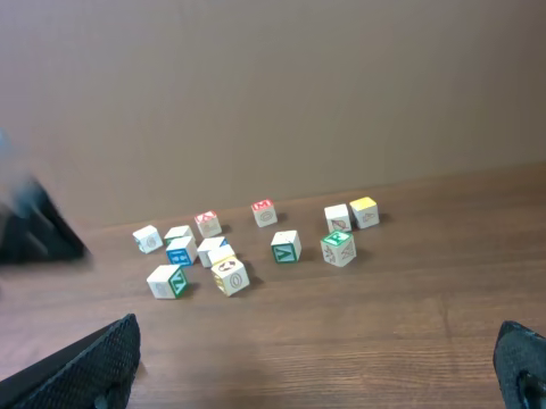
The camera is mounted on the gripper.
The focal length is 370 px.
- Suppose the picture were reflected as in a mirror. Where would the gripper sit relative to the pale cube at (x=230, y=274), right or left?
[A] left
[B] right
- [A] left
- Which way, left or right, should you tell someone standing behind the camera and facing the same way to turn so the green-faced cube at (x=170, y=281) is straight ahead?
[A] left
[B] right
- [A] left
